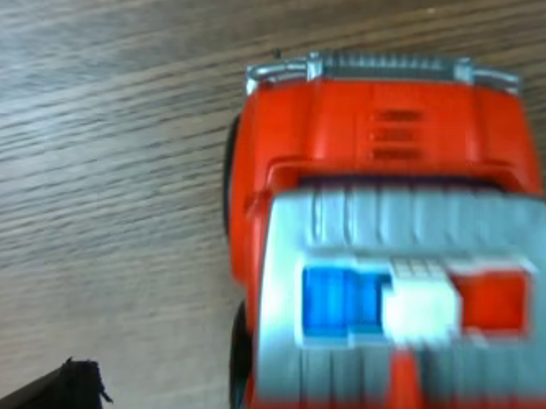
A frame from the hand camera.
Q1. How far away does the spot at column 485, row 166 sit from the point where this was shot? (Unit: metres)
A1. 0.080 metres

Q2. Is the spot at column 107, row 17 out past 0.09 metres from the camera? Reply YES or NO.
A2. YES

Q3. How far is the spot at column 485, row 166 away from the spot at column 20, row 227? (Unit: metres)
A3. 0.119 metres

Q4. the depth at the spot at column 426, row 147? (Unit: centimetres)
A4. 8.1 centimetres

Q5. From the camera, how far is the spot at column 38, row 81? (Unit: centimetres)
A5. 14.0 centimetres

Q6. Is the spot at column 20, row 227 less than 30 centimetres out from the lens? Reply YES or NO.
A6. YES

